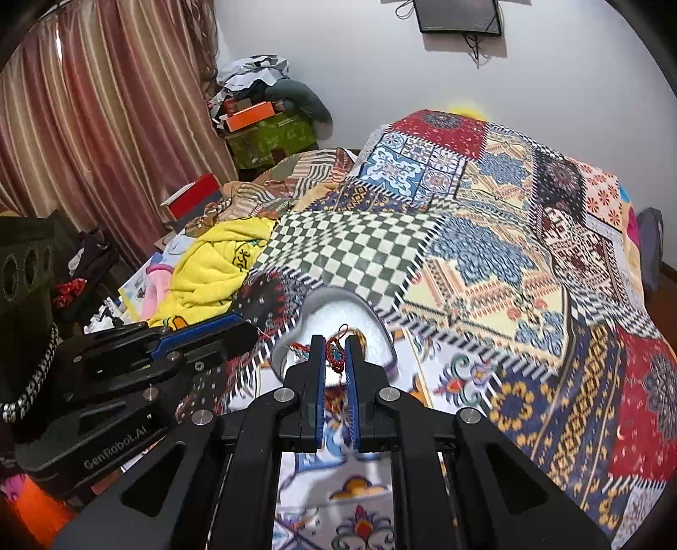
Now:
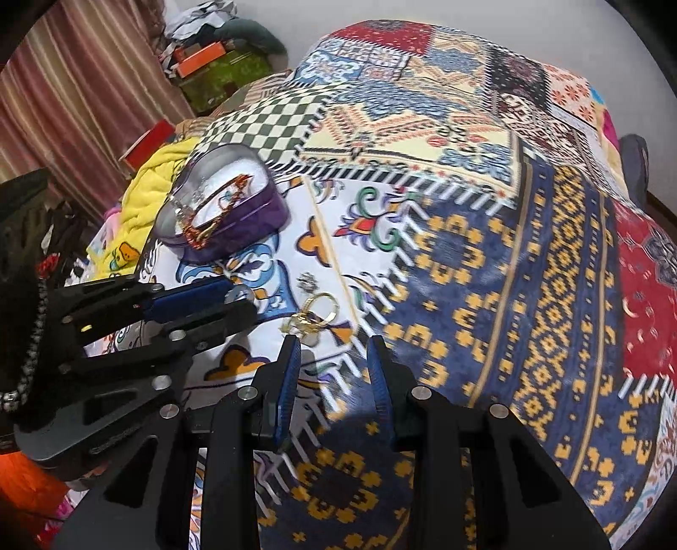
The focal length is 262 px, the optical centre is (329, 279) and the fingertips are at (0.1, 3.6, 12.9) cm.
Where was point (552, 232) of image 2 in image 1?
[579, 388]
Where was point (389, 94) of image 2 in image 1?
[475, 248]
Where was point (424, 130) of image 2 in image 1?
[505, 300]
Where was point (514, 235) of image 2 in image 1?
[554, 394]
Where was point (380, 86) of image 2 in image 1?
[463, 231]
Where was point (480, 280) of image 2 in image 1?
[527, 426]
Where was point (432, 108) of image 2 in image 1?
[509, 270]
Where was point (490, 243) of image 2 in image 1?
[538, 401]
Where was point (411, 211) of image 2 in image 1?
[492, 379]
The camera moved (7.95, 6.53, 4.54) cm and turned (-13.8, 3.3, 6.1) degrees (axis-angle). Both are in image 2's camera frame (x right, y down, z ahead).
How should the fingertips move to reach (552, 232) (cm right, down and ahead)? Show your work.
Same point in image 1: (579, 388)
Lens distortion: too large to triangulate
Depth ≈ 11.5 cm
Right of the camera ≈ 13.6 cm
Down from the camera ≈ -2.9 cm
From the fingertips = (right, down, depth) - fingertips = (13.6, -2.9, 11.5) - (0.1, 3.6, 12.9) = (13.5, -6.5, -1.4) cm
If I closed now, would that point be between the fingertips? no
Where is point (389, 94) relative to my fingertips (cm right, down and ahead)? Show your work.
Same point in image 1: (475, 248)
Lens distortion: too large to triangulate
Depth ≈ 19.7 cm
Right of the camera ≈ 5.6 cm
Down from the camera ≈ -17.4 cm
From the fingertips = (right, down, depth) - fingertips = (5.6, -17.4, 19.7) - (0.1, 3.6, 12.9) = (5.5, -21.0, 6.8) cm
If I closed now, would that point be between the fingertips? no
